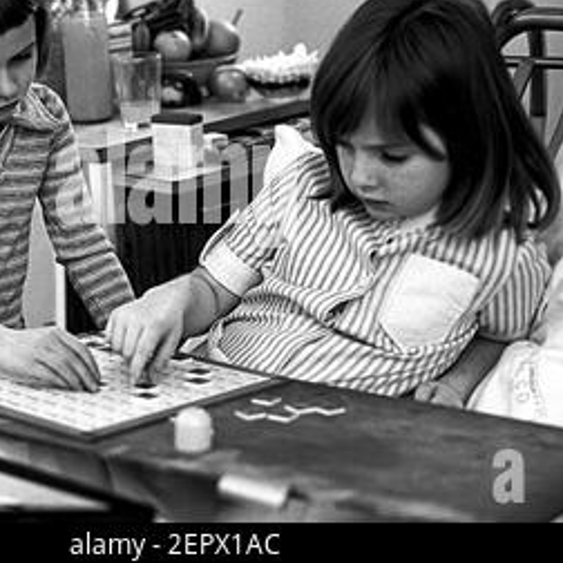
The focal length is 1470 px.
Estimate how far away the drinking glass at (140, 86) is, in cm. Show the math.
Opposite edges: (130, 53), (130, 128)
True span ≈ 13.6 cm
Apparent span = 128 - 53 = 75 px
Distance from the camera = focal length · true span / apparent span = 1470 · 13.6 / 75 = 266.6 cm
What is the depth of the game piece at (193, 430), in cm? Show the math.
Opposite edges: (193, 406), (193, 454)
True span ≈ 3.8 cm
Apparent span = 454 - 406 = 48 px
Distance from the camera = focal length · true span / apparent span = 1470 · 3.8 / 48 = 116.4 cm
